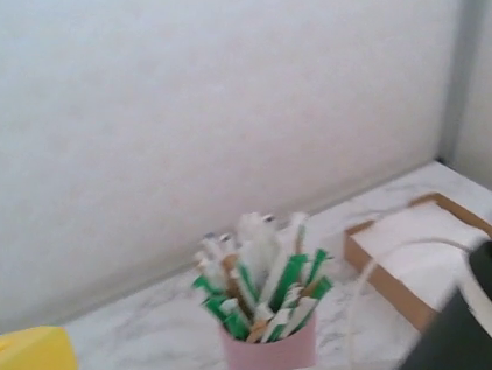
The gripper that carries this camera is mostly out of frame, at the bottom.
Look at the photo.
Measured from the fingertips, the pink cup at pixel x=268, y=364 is 0.387 m away.
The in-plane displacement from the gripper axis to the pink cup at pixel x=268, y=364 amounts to 0.037 m left and 0.286 m down.
